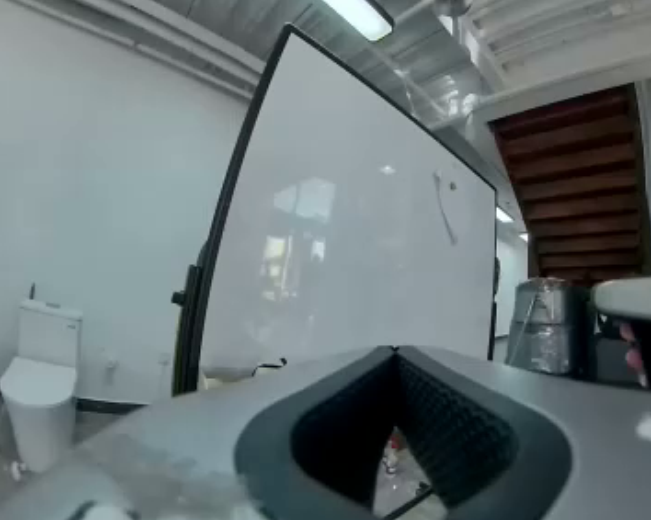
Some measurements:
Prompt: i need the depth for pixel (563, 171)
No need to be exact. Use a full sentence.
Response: Measured from the camera, pixel (563, 171) is 1.9 m away.

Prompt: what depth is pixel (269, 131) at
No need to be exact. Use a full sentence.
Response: The estimated depth of pixel (269, 131) from the camera is 0.5 m.

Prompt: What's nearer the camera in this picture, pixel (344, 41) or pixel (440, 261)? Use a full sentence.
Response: Between pixel (344, 41) and pixel (440, 261), the one that comes first in depth is pixel (440, 261).

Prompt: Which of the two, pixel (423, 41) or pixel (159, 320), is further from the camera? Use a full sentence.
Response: Of pixel (423, 41) and pixel (159, 320), the camera is farther from pixel (159, 320).

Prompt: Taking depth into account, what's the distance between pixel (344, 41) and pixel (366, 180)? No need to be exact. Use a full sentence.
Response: A string stretched from pixel (344, 41) to pixel (366, 180) would measure 1.9 m.

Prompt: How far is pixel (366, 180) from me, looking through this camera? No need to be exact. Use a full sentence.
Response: Pixel (366, 180) has a depth from the camera of 0.7 m.

